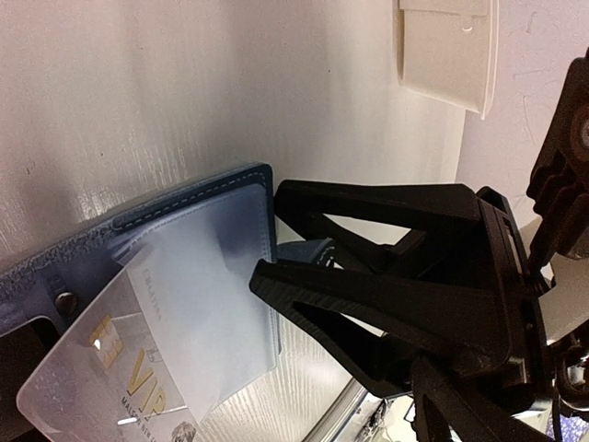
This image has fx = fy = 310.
(1) From where this photo was taken, how far away is the spot at pixel [151, 409] (millimeters)? Roughly is fine.
Solution: About 84 mm.
(2) nearer the camera? the spot at pixel [500, 296] or the spot at pixel [308, 223]
Solution: The spot at pixel [500, 296].
(3) Tell me the distance from the camera to the spot at pixel [460, 157]. Use millimeters. Roughly is fine.
Solution: About 573 mm.
(4) More than 220 mm between the camera and the spot at pixel [293, 165]? Write 1 for yes and 0 for no.
Solution: 0
(5) How far is the spot at pixel [306, 17] from me, looking through this camera (millimeters)? Roughly is fine.
Solution: About 108 mm.
(6) Estimate how far the spot at pixel [500, 296] lies from the spot at pixel [460, 157] in the physical scene. Use millimeters. Roughly is fine.
Solution: About 593 mm.
